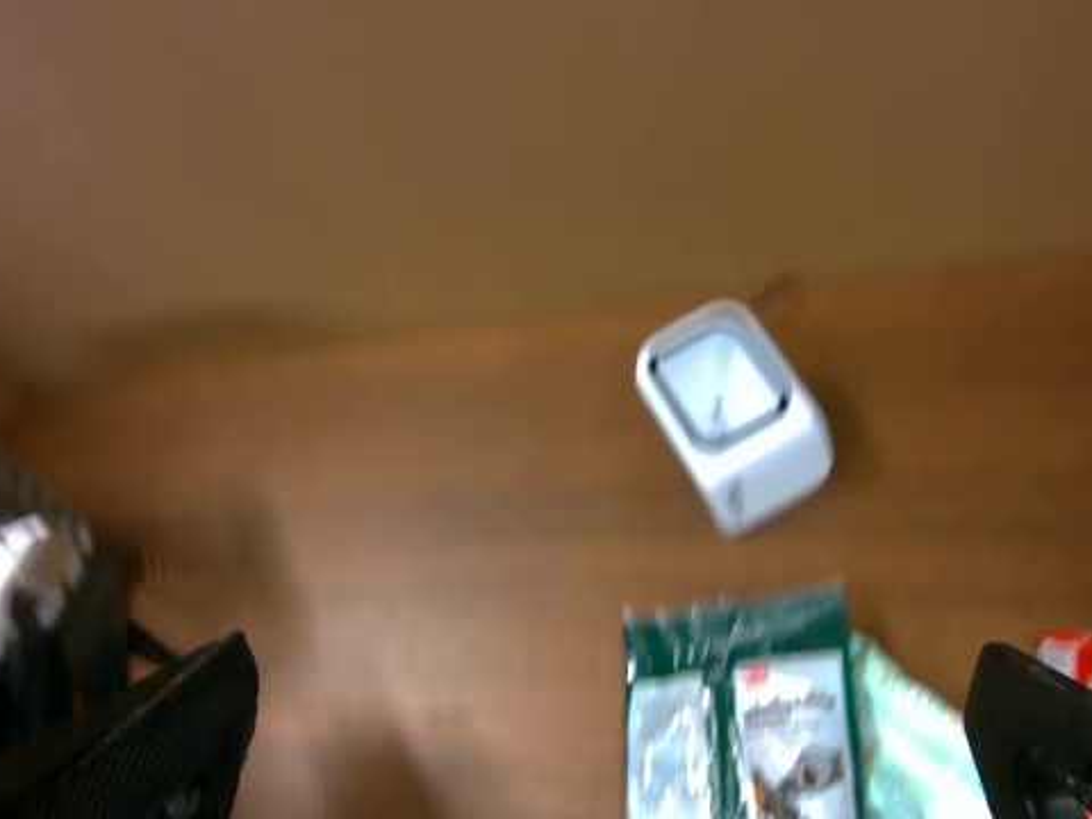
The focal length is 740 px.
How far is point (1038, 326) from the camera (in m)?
0.531
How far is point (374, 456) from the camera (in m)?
0.648
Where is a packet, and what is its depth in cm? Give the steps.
Position in the image: (742, 706)
Opposite edges: (629, 702), (851, 702)
Size in pixels = 851 − 629 = 222 px
True size ≈ 13.1 cm
Depth = focal length × true size / size in pixels = 740 × 13.1 / 222 = 43.7 cm
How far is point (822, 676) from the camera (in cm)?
39.3
